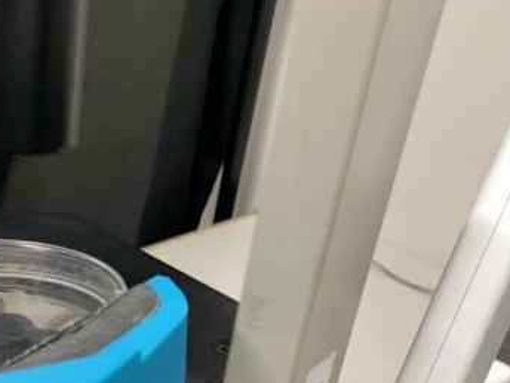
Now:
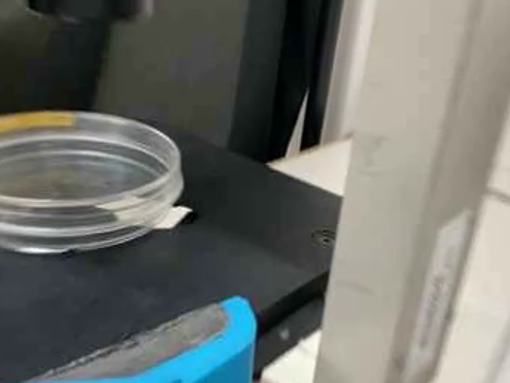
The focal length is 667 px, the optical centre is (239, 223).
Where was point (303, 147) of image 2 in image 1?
[216, 219]
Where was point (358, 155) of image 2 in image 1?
[243, 310]
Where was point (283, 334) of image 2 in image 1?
out of view
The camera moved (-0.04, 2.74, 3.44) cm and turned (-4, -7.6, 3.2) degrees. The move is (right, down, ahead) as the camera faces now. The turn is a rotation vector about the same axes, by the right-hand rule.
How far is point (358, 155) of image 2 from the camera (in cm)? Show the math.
In image 1: (243, 310)
Lens distortion: small
With the camera's turn undone = (243, 310) rotated by (4, 7.6, -3.2) degrees = (335, 261)
Shift in y = 261 - 155 = 106 px
Pixels from centre = 261 - 223 = 38 px
Depth = (focal length * move down - pixels from centre * move ahead) / shift = (667 * 2.74 - 38 * 3.44) / 106 = (1827.58 - 130.72) / 106 = 1696.86 / 106 = 16.0 cm
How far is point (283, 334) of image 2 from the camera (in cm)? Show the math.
In image 1: out of view, so can't triangulate
Depth: about 21.7 cm
